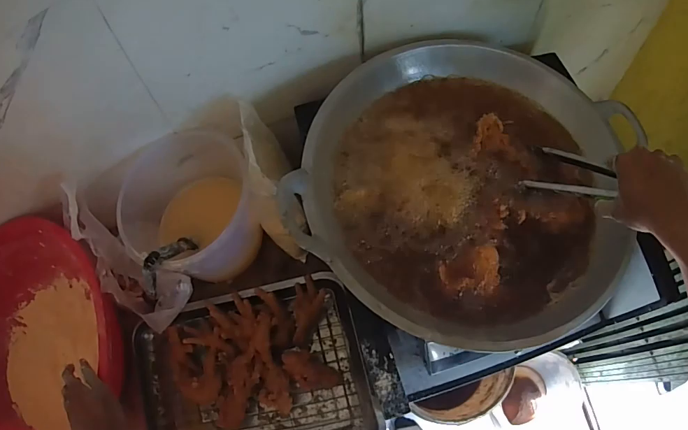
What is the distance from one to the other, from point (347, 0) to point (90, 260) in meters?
0.49

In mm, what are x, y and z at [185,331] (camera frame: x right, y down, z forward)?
(-258, 183, 643)

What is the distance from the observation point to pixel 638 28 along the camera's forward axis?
673 mm

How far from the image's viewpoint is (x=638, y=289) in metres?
0.52

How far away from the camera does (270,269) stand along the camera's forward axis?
0.71 metres

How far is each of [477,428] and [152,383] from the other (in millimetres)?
986

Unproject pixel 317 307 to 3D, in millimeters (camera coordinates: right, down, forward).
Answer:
(-42, 140, 645)

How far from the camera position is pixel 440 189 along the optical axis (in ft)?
1.72

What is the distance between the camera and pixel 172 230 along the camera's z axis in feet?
2.27

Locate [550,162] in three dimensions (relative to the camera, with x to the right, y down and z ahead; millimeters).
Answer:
(284, -77, 544)

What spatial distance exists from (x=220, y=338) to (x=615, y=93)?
0.97 meters

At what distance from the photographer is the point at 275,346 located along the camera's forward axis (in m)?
0.61

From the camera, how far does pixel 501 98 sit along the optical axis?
0.59 meters

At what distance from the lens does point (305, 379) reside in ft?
1.91

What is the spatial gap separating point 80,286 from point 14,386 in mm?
260

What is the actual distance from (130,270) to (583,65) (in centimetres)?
91.1

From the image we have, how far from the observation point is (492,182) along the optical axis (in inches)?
20.77
